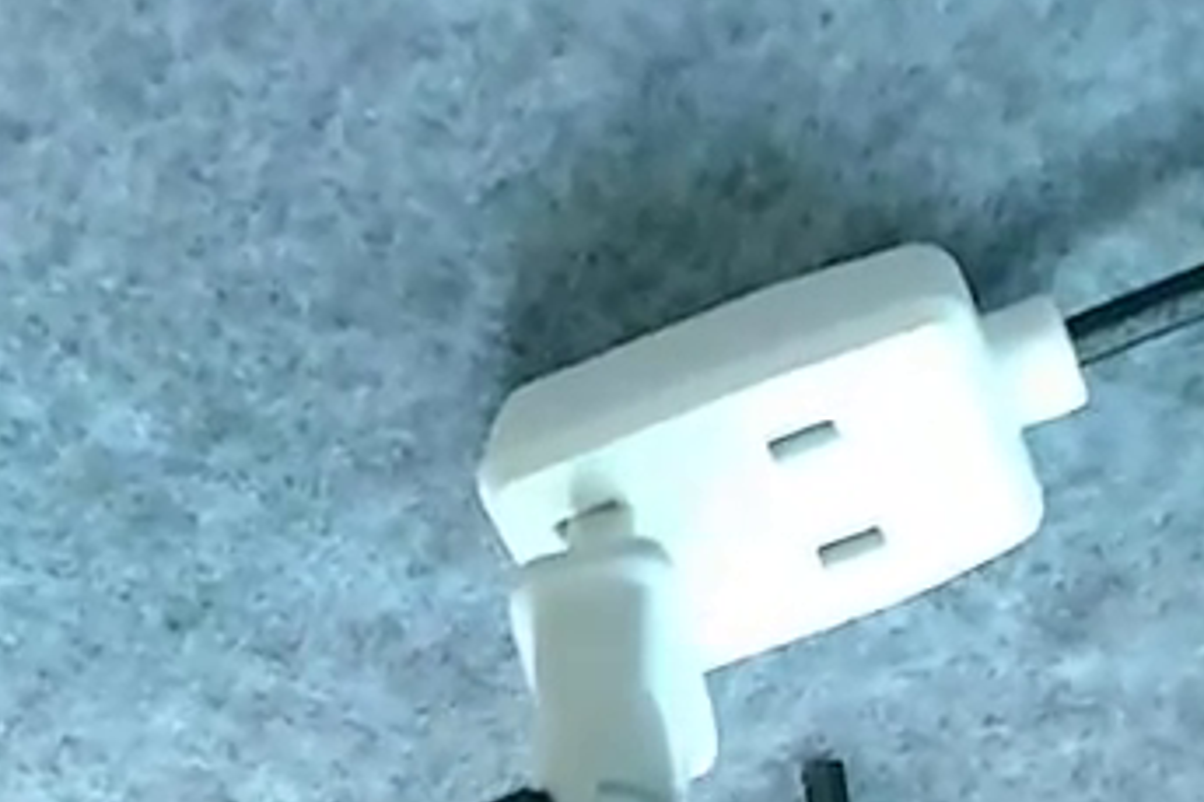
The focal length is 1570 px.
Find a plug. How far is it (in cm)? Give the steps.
Location: (813, 436)
Edges: (729, 303), (855, 618)
Size in pixels = sqrt((855 - 729)^2 + (618 - 303)^2) = 339 px
Actual size ≈ 3.2 cm
Distance from the camera = focal length * actual size / size in pixels = 1570 * 3.2 / 339 = 14.8 cm
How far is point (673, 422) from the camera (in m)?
0.140
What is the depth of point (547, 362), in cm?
15.5
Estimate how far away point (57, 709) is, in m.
0.177
